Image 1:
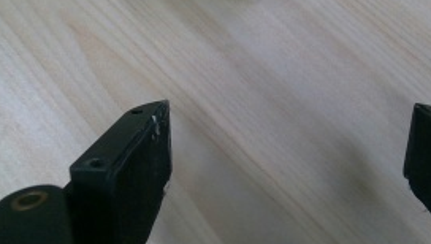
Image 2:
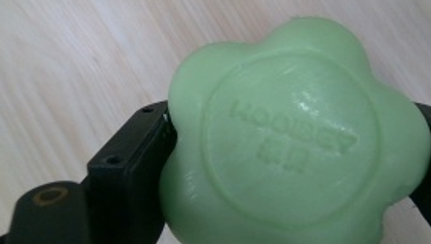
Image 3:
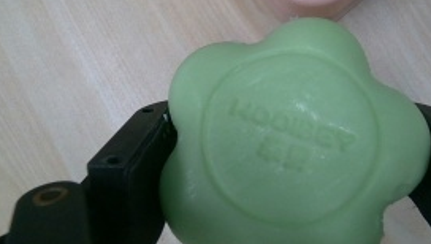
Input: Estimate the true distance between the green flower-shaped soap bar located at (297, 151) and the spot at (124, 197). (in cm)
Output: About 3.3 cm
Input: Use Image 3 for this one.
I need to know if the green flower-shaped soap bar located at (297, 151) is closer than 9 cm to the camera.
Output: Yes
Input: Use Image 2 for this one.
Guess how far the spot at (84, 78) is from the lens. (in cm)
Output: About 14.8 cm
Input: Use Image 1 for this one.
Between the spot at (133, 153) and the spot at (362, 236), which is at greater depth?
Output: The spot at (362, 236)
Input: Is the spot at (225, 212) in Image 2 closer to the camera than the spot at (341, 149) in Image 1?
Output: Yes
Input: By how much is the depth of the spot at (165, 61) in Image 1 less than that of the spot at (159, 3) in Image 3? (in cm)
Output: 4.6 cm
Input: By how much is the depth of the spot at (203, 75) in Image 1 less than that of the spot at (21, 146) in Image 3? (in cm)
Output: 6.4 cm
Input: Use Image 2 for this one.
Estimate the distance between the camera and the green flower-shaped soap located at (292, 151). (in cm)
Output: About 6.3 cm
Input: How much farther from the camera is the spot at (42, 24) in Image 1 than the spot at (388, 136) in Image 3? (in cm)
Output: 7.1 cm
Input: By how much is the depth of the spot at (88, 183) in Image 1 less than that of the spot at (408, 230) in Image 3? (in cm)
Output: 8.6 cm
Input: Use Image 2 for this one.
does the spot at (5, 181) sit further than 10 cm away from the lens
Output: Yes
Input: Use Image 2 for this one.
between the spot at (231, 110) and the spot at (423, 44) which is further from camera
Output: The spot at (423, 44)
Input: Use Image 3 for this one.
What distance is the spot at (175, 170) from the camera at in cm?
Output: About 7.4 cm
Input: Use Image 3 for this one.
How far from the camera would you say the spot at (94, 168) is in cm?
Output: About 6.6 cm
